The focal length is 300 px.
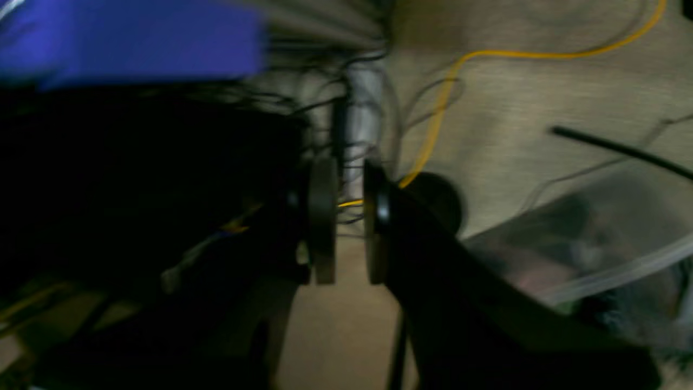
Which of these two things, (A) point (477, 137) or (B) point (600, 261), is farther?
(A) point (477, 137)

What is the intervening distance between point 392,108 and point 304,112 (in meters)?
0.225

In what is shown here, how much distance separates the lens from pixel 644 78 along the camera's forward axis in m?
0.546

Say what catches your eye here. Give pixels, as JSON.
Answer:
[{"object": "yellow cable", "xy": [436, 125]}]

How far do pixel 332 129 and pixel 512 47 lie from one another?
425mm

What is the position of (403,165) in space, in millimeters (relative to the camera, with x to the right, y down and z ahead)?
(143, -75, 749)

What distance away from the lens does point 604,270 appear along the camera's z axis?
0.434m

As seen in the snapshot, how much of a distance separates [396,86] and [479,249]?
1.430 feet

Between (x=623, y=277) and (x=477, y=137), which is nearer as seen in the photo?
(x=623, y=277)

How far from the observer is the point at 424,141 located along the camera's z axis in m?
0.711

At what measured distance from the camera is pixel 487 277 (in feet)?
0.208

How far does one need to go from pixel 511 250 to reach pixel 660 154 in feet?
1.113

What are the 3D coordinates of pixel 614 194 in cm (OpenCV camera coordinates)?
(52.9, -0.1, 57.9)

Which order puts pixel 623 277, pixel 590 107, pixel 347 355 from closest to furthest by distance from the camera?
1. pixel 623 277
2. pixel 590 107
3. pixel 347 355

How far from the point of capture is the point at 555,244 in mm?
588

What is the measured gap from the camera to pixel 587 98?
58.5 centimetres

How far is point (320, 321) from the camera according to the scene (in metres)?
1.055

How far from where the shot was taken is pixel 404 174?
0.757 metres
